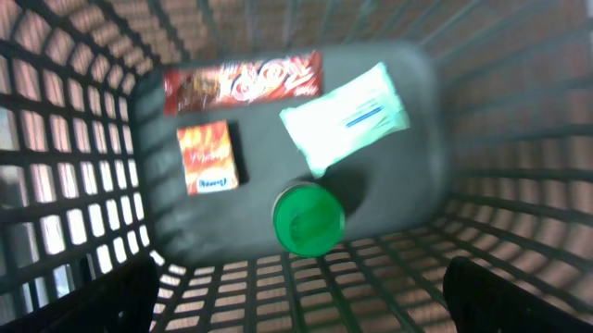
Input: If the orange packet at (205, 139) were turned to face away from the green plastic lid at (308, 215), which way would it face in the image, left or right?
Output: Left.
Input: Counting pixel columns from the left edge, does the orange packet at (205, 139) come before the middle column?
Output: Yes.
